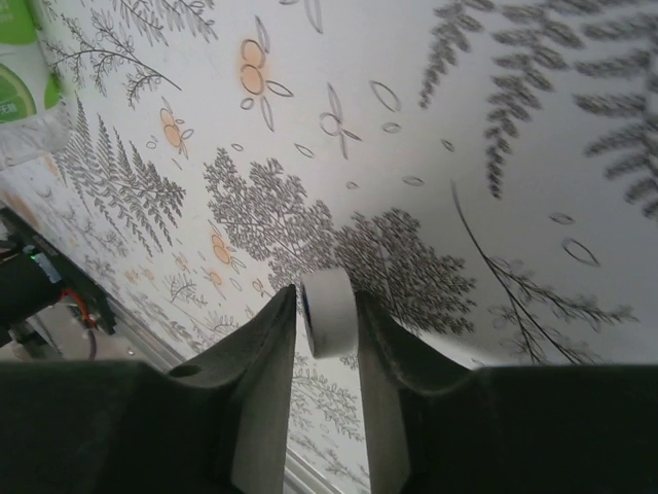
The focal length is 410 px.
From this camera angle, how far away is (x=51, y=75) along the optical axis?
20.7 centimetres

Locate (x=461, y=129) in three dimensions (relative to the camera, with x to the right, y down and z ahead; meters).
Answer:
(0.031, -0.027, 0.095)

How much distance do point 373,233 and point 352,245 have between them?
0.012 m

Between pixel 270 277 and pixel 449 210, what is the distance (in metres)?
0.098

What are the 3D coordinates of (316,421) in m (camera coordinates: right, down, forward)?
(-0.009, 0.103, 0.236)

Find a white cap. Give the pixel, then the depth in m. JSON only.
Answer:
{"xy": [331, 314], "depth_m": 0.131}

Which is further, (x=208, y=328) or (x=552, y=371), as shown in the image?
(x=208, y=328)

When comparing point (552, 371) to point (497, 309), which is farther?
point (497, 309)

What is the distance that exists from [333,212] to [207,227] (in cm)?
8.4

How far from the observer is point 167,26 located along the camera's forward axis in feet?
0.453

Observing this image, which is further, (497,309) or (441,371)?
(497,309)

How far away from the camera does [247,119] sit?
0.138 meters

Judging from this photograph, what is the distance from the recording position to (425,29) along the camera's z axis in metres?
0.088

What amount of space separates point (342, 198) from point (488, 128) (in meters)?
0.052

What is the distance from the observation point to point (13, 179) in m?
0.375

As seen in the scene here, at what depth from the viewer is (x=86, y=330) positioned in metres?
0.518

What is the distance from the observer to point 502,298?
11.3 centimetres

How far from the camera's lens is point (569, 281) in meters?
0.098
